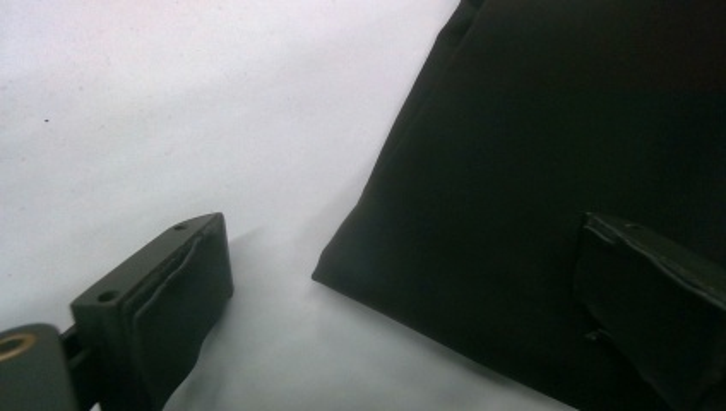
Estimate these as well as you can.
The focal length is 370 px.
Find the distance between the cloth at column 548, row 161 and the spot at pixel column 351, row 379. 7.8 centimetres
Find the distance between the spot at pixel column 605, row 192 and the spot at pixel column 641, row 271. 3.6 centimetres
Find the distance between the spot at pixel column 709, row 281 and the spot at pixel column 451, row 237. 4.8 centimetres
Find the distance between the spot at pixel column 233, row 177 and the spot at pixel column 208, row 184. 0.7 centimetres
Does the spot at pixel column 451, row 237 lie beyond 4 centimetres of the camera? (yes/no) yes
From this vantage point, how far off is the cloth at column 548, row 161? 10.3 centimetres
